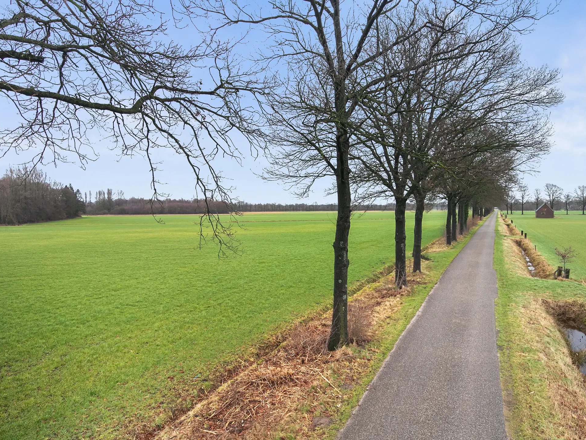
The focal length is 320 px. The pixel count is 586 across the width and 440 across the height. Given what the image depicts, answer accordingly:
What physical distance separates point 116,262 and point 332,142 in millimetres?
22815

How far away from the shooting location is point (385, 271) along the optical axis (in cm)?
2034

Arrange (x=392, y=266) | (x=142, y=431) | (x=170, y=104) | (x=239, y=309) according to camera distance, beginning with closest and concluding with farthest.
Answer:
(x=170, y=104)
(x=142, y=431)
(x=239, y=309)
(x=392, y=266)

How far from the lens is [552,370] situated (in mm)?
6719

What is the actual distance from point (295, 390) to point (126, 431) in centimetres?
321

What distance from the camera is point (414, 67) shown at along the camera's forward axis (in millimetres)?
6165

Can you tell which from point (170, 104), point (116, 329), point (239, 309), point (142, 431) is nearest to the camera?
point (170, 104)

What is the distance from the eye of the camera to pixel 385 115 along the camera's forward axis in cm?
653

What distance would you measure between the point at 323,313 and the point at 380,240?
26.8 metres

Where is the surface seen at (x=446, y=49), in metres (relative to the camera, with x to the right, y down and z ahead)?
(3.56, -3.97, 7.54)

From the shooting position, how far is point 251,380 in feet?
21.8

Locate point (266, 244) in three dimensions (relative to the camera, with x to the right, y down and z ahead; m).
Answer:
(-2.85, 2.66, 34.87)

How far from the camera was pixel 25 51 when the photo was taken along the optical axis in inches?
147

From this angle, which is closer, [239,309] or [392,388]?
[392,388]

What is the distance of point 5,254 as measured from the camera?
27215mm

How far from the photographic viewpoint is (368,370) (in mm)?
6729

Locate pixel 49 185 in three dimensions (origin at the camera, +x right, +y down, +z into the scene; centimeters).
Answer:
(-961, -137, 1252)

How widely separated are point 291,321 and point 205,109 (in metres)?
8.67

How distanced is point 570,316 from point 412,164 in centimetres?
756

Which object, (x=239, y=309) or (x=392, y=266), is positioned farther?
(x=392, y=266)

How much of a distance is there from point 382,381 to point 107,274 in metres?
18.8

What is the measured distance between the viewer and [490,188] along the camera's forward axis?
26335 millimetres

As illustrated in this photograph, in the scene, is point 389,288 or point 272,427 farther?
point 389,288
